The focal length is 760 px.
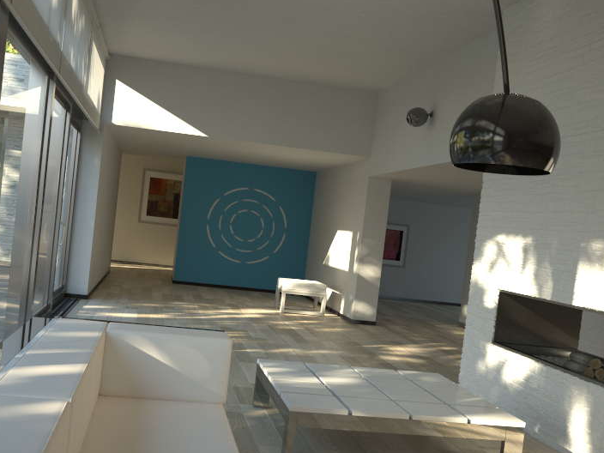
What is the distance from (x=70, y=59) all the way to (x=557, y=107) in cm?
375

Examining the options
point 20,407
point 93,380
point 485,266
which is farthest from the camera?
point 485,266

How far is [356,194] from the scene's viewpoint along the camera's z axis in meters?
10.6

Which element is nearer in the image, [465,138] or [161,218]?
[465,138]

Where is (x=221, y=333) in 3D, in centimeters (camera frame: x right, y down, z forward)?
(-36, 48, 339)

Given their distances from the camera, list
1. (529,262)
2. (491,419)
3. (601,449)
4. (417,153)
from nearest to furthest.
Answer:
(491,419) < (601,449) < (529,262) < (417,153)

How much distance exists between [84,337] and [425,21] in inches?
187

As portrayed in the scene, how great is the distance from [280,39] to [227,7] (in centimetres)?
107

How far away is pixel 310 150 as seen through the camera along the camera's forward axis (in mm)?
9990

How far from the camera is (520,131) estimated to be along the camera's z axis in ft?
6.21

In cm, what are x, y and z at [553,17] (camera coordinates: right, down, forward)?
(171, -142, 528)

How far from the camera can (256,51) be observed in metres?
8.45

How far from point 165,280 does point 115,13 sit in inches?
268

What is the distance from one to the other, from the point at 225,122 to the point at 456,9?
4.15 m

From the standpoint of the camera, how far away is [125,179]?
16.6 m

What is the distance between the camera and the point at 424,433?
3758 millimetres

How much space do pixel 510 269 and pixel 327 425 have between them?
234 cm

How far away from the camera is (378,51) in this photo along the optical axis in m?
7.84

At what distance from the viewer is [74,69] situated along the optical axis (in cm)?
643

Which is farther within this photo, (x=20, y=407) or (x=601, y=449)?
(x=601, y=449)

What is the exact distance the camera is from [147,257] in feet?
54.6

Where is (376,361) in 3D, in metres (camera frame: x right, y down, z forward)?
(0.70, 1.27, 7.14)
